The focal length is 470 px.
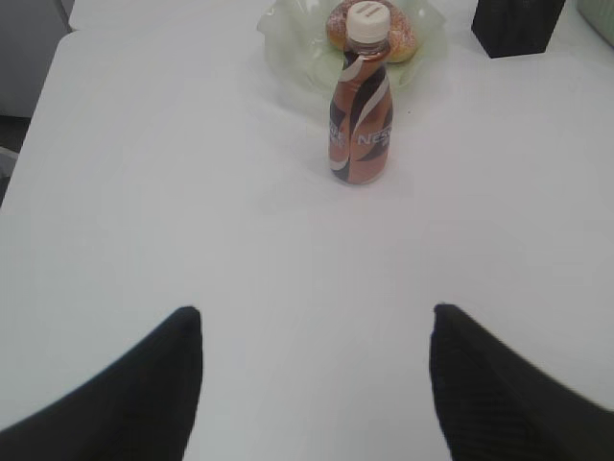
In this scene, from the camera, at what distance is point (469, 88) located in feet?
1.816

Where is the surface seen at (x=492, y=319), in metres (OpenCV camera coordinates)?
(0.146, 0.082, 0.375)

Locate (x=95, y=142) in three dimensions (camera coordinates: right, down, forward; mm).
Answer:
(-228, -77, 511)

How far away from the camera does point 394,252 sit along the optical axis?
0.414m

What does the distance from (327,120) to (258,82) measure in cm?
10.9

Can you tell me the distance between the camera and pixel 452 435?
10.4cm

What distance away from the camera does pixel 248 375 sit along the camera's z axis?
0.349 metres

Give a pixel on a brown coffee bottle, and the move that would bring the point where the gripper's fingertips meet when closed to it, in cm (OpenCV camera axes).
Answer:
(359,126), offset (4.2, -10.8, 28.5)

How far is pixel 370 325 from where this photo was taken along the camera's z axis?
1.221ft

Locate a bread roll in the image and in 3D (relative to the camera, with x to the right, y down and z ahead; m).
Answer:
(399, 36), at (0.106, -0.205, 0.548)

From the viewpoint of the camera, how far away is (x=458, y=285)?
39.3cm

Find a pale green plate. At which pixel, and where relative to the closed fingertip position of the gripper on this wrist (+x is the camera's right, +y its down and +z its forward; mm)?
(289, 43), offset (-24, -238, 451)

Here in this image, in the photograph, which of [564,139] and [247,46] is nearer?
[564,139]

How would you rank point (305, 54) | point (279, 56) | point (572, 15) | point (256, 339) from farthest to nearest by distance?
point (572, 15), point (305, 54), point (279, 56), point (256, 339)

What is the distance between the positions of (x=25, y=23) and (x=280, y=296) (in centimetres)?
135.3

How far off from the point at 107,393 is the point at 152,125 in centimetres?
48.6

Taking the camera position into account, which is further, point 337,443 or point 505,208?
point 505,208

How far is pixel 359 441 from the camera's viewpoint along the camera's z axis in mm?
321

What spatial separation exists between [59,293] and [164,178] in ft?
0.470

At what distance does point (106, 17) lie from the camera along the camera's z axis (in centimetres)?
66.9

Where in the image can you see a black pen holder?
(516, 25)
